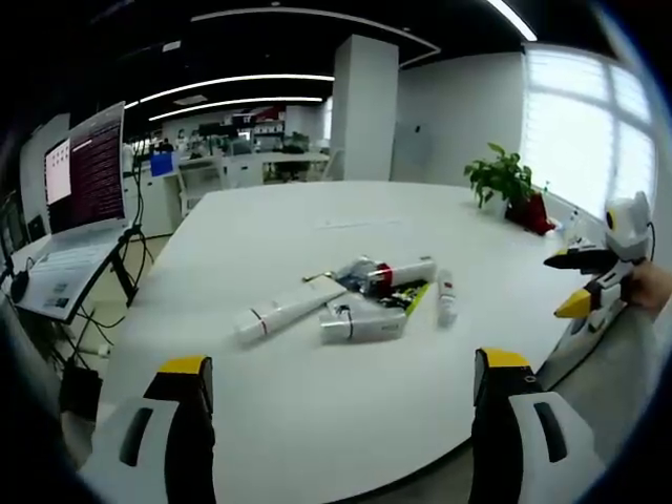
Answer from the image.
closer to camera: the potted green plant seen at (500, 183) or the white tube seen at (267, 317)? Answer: The white tube
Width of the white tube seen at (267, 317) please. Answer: 4.4 cm
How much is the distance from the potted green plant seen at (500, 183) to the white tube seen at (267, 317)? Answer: 102.9 cm
